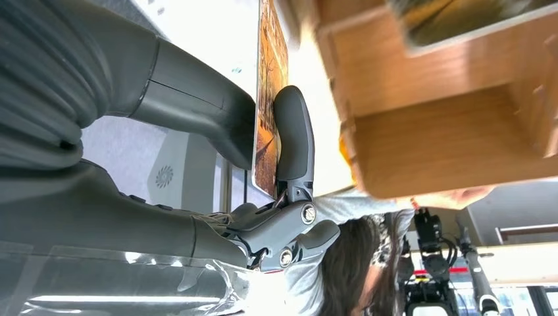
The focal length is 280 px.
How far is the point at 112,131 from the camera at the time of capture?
1.891 meters

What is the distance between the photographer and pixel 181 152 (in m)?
1.206

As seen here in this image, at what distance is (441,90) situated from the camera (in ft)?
0.605

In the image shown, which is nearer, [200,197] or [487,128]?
[487,128]

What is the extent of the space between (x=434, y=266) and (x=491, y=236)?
3.456ft

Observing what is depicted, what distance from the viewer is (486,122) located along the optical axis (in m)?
0.171

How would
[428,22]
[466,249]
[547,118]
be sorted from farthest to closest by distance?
[466,249], [547,118], [428,22]

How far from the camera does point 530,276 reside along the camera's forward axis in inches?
90.96

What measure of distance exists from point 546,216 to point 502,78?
322.8 centimetres

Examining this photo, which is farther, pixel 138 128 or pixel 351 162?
pixel 138 128

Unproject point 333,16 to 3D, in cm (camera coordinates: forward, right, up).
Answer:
(11.6, 2.3, 6.0)

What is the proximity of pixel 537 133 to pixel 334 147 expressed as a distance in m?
0.300

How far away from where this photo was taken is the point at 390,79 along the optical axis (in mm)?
182

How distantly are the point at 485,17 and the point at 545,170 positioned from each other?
0.407 feet

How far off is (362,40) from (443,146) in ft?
0.269

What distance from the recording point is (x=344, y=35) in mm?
163

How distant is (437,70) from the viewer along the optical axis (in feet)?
0.573

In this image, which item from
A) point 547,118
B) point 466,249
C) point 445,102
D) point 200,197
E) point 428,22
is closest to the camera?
point 428,22

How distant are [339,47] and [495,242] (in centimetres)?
283.0

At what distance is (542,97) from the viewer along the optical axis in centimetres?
14.0

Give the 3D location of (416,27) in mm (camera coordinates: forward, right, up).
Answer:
(84, 41, 40)

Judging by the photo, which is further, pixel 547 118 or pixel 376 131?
pixel 376 131

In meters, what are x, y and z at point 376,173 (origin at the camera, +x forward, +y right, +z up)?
(0.184, 0.064, -0.007)
